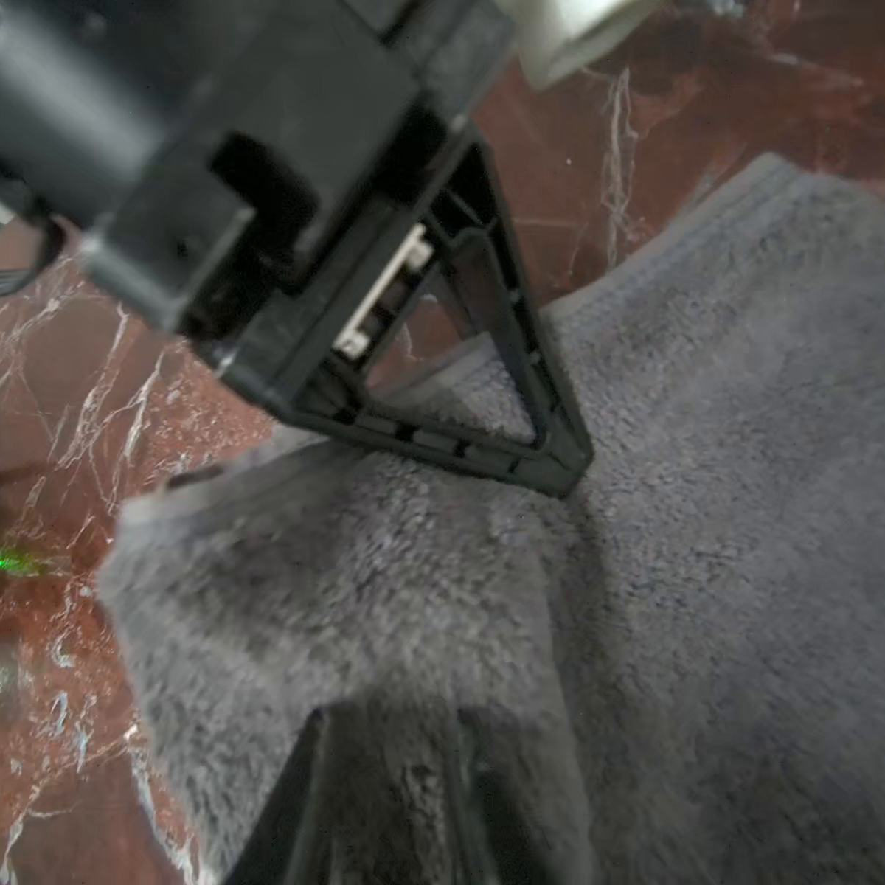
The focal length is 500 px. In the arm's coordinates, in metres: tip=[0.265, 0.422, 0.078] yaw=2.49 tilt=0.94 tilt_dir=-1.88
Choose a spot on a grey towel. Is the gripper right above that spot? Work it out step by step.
Grey towel: at (776, 653)
Where the gripper would land: (392, 727)
Error right in the picture ≈ 0.077 m
Error up in the picture ≈ 0.012 m
Picture right, in the arm's axes = (cos(yaw), sin(yaw)) = (cos(2.49), sin(2.49)) = (-0.795, 0.606)
Picture up, in the arm's axes = (-sin(yaw), cos(yaw)) = (-0.606, -0.795)
Move = error right * picture right + error up * picture up = 0.077 * (-0.795, 0.606) + 0.012 * (-0.606, -0.795) = (-0.068, 0.037) m
Target = tip + move = (0.265, 0.422) + (-0.068, 0.037) = (0.197, 0.459) m
Length of the move = sqrt((-0.068)^2 + 0.037^2) = 0.077 m
Lined up (within 0.02 m)? 0.077 >= 0.02, so no
